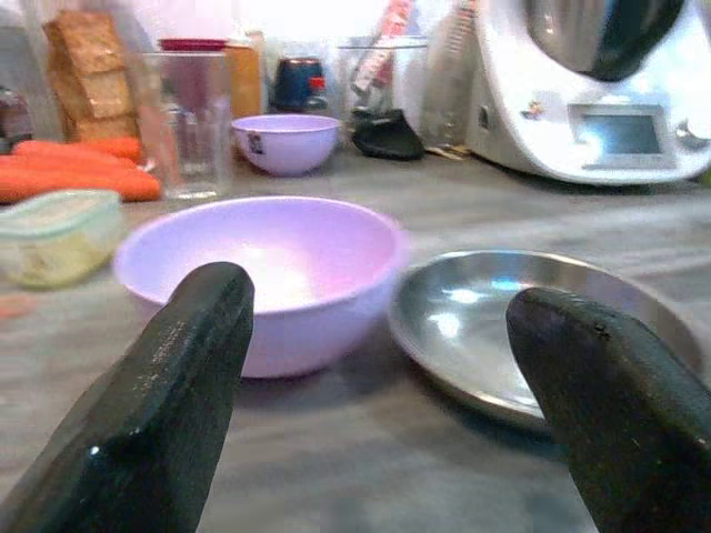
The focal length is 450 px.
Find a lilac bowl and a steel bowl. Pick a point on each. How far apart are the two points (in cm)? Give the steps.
Lilac bowl: at (287, 144), depth ≈ 53.0 cm
Steel bowl: at (448, 322), depth ≈ 26.0 cm
Offset in the image plane ≈ 22.0 cm
Depth offset = 53.0 - 26.0 = 27.0 cm
Distance = sqrt(offset in the image plane^2 + depth offset^2) = sqrt(22.0^2 + 27.0^2) = 34.8 cm
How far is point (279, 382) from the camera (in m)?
0.23
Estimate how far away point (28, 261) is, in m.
0.29
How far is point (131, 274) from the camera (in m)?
0.20
